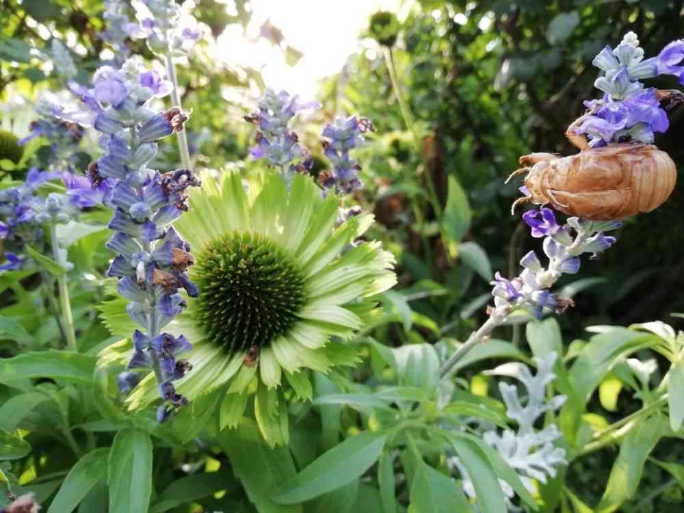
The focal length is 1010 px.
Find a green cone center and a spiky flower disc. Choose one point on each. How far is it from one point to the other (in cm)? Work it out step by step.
Green cone center: pixel (245, 291), depth ≈ 31.2 cm
Spiky flower disc: pixel (267, 294), depth ≈ 31.0 cm
Difference in the image plane ≈ 0.7 cm
Depth difference = 31.2 − 31.0 = 0.2 cm
Distance = √(difference in the image plane² + depth difference²) = √(0.7² + 0.2²) = 0.7 cm
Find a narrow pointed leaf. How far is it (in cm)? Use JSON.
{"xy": [333, 468], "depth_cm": 27.9}
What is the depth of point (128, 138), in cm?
24.5
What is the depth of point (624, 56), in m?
0.254
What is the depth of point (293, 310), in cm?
31.1
